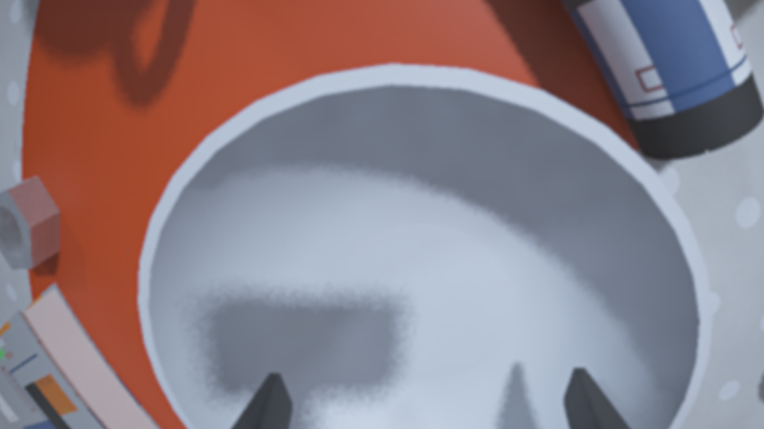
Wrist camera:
What's the left-right separation from the fingertips to the battery, in inches?
Right 1.5 in
Which way should I jog the tool to line it up with the book, left or right?
Left
how far sideways is the nut from the tool tip
Answer in inches.
Left 5.7 in
